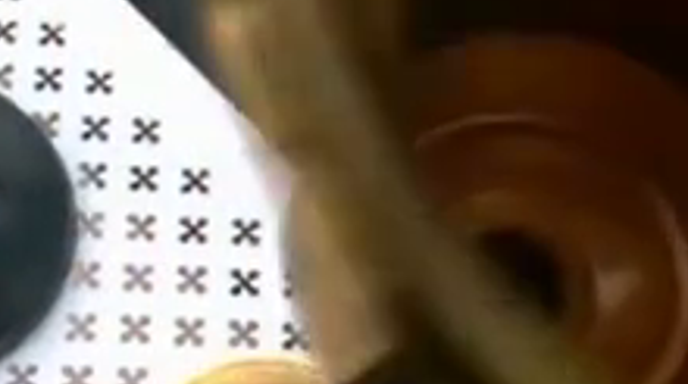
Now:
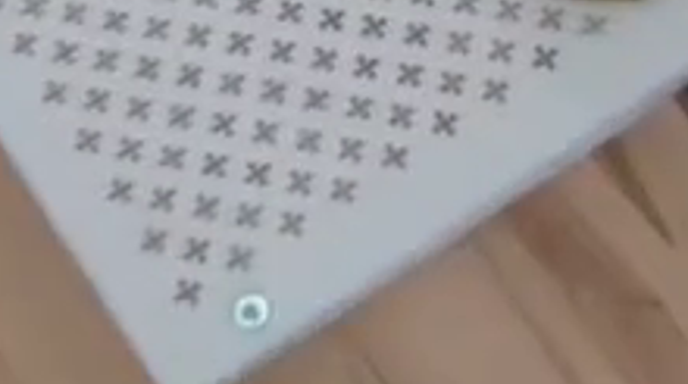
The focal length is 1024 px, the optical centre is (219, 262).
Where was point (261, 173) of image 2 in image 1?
out of view
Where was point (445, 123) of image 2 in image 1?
out of view
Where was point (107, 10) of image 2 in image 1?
out of view
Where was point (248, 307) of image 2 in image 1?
out of view
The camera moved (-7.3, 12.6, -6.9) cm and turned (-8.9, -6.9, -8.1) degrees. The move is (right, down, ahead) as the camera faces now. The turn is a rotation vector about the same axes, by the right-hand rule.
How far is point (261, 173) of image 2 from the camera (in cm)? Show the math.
Match in image 1: out of view, so can't triangulate
Depth ~ 26.4 cm
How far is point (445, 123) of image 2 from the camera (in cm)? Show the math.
Match in image 1: out of view, so can't triangulate
Depth ~ 26.5 cm
